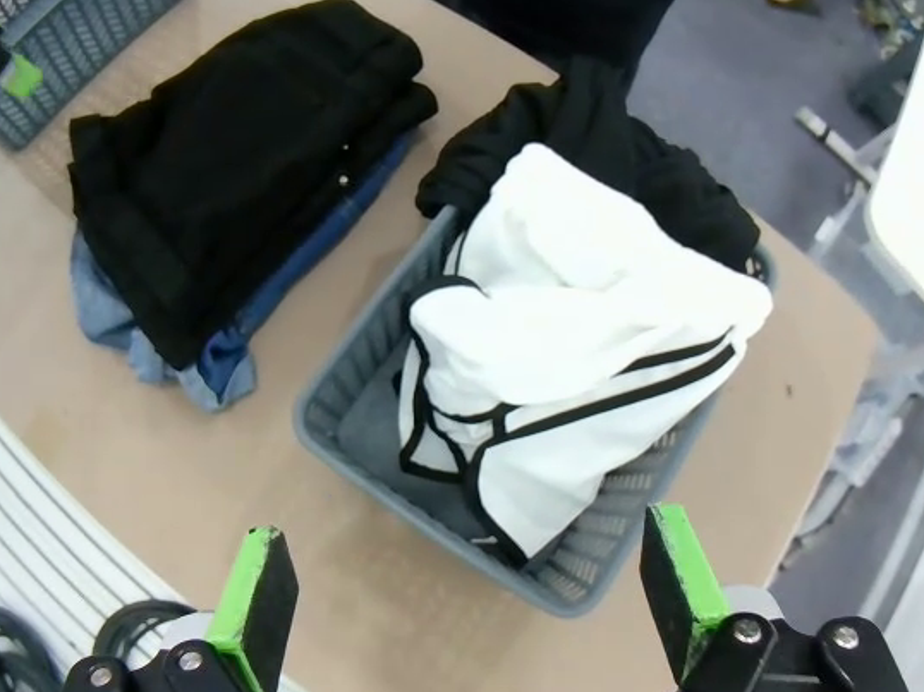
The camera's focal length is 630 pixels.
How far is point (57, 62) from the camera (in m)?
0.449
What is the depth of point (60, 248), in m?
0.475
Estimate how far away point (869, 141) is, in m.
1.775
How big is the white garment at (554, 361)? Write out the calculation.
Real size: about 23.0 cm
Edge pixels: (465, 489), (653, 221)
Size in pixels = sqrt((653 - 465)^2 + (489 - 221)^2) = 327 px
